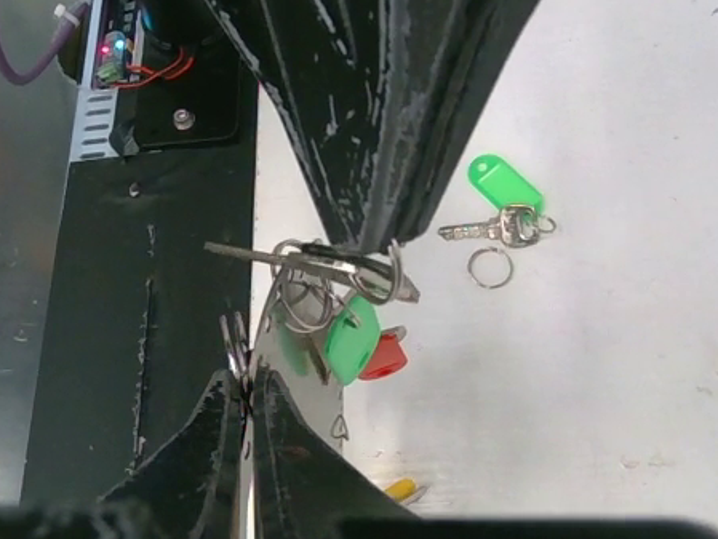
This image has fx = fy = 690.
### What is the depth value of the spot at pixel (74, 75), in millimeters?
I'd estimate 471 millimeters.

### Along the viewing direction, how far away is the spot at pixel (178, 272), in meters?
0.406 meters or so.

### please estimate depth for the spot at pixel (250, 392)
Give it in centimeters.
Its depth is about 12.6 centimeters.

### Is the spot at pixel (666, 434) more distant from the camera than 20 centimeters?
yep

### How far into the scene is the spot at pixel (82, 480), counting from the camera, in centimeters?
I'd say 36.2 centimeters.

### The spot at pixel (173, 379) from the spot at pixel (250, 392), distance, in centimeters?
approx 27.2 centimeters

